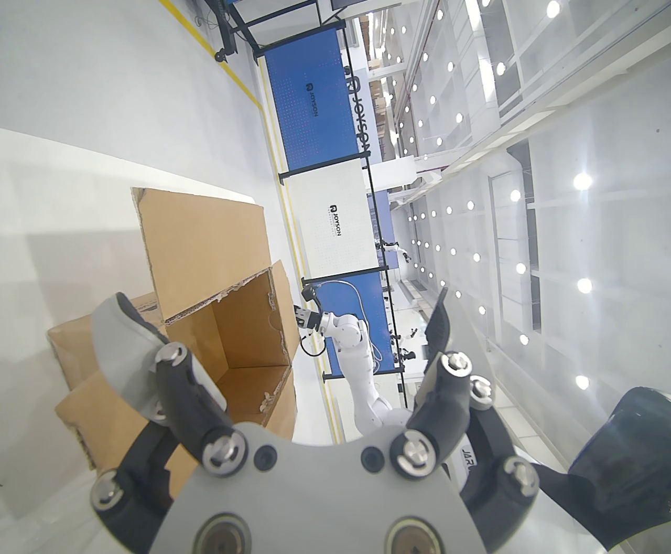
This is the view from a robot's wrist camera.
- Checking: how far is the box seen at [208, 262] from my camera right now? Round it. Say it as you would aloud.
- thirty centimetres
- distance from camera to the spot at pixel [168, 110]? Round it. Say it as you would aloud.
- one hundred thirty-six centimetres
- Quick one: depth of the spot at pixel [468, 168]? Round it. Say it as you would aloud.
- five hundred seventy-one centimetres
